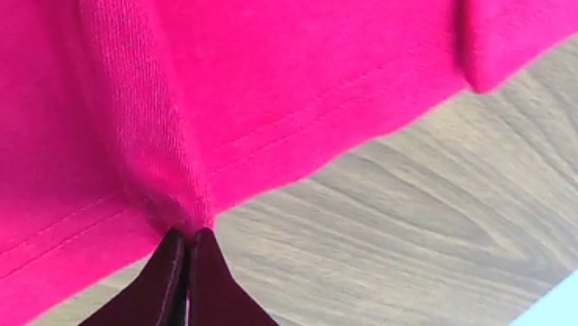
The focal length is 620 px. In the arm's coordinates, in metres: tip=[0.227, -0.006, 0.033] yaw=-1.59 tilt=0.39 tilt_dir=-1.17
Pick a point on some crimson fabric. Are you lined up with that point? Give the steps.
Crimson fabric: pixel (33, 22)
Spot straight below the gripper: (172, 205)
Gap right in the picture ~ -0.024 m
Gap up in the picture ~ 0.053 m
Picture right, in the arm's axes = (cos(yaw), sin(yaw)) = (cos(-1.59), sin(-1.59)) = (-0.019, -1.000)
Picture up, in the arm's axes = (-sin(yaw), cos(yaw)) = (1.000, -0.019)
Move = gap right * picture right + gap up * picture up = -0.024 * (-0.019, -1.000) + 0.053 * (1.000, -0.019) = (0.053, 0.023) m
Goal = tip + move = (0.227, -0.006) + (0.053, 0.023) = (0.280, 0.017) m
Length of the move = sqrt(0.053**2 + 0.023**2) = 0.058 m
Lined up (within 0.02 m)? 0.058 >= 0.02, so no
